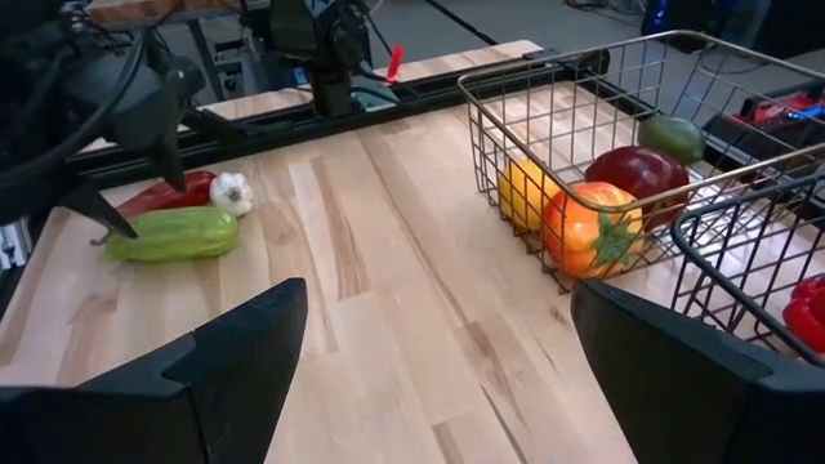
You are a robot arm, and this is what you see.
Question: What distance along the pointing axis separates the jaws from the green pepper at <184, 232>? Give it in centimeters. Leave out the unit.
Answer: 26

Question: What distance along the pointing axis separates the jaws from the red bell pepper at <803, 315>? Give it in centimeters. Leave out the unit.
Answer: 14

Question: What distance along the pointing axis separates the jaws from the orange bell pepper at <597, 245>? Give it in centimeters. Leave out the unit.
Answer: 20

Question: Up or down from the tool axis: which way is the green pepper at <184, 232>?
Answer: down

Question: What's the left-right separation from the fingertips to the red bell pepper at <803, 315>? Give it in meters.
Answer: right: 0.25

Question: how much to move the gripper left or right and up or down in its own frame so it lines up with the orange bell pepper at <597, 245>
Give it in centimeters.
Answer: right: 13, then down: 7

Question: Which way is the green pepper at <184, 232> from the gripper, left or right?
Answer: left

